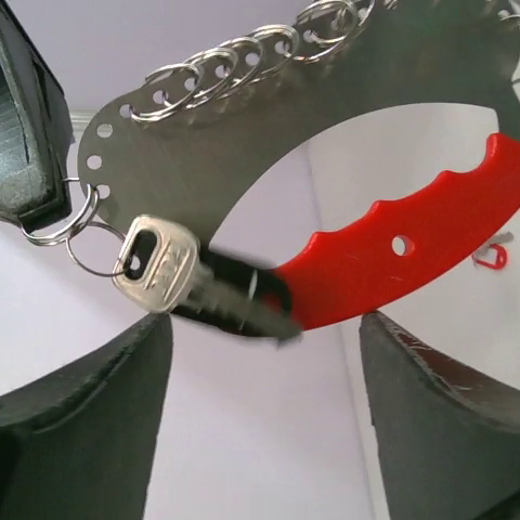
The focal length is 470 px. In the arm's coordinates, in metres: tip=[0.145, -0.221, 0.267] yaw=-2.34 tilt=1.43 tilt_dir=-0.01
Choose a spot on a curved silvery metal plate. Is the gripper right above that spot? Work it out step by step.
Curved silvery metal plate: at (178, 163)
Where the gripper would land: right of the image
Error right in the image ≈ 0.017 m, ignoring height (the point only appears left of the landing spot because of the viewpoint)
Error up in the image ≈ 0.046 m
Image right, in the arm's axes = (cos(yaw), sin(yaw)) = (cos(-2.34), sin(-2.34)) = (-0.696, -0.718)
Image up, in the arm's axes = (-sin(yaw), cos(yaw)) = (0.718, -0.696)
Move = error right × image right + error up × image up = 0.017 × (-0.696, -0.718) + 0.046 × (0.718, -0.696) = (0.021, -0.044) m
Target = tip + move = (0.145, -0.221) + (0.021, -0.044) = (0.166, -0.265) m
Distance to move = √(0.021² + (-0.044)²) = 0.049 m
Lined up (within 0.02 m)? 0.049 ≥ 0.02, so no
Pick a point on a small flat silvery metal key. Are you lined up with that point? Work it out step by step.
Small flat silvery metal key: at (155, 263)
Where the gripper would land: right of the image
Error right in the image ≈ 0.020 m, ignoring height (the point only appears left of the landing spot because of the viewpoint)
Error up in the image ≈ 0.019 m
Image right, in the arm's axes = (cos(yaw), sin(yaw)) = (cos(-2.34), sin(-2.34)) = (-0.696, -0.718)
Image up, in the arm's axes = (-sin(yaw), cos(yaw)) = (0.718, -0.696)
Move = error right × image right + error up × image up = 0.020 × (-0.696, -0.718) + 0.019 × (0.718, -0.696) = (0.000, -0.028) m
Target = tip + move = (0.145, -0.221) + (0.000, -0.028) = (0.145, -0.249) m
Distance to move = √(0.000² + (-0.028)²) = 0.028 m
Lined up (within 0.02 m)? 0.028 ≥ 0.02, so no
